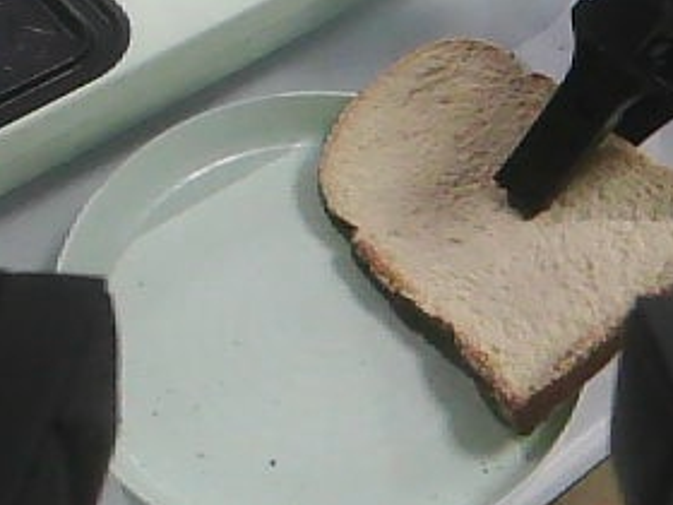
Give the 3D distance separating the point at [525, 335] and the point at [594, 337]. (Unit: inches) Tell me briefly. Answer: The distance separating the point at [525, 335] and the point at [594, 337] is roughly 0.9 inches.
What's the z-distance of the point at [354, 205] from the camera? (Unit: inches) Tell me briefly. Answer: The point at [354, 205] lies at roughly 17.1 inches from the camera.
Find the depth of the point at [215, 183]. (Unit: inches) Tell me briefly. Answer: The point at [215, 183] has a depth from the camera of 17.8 inches.
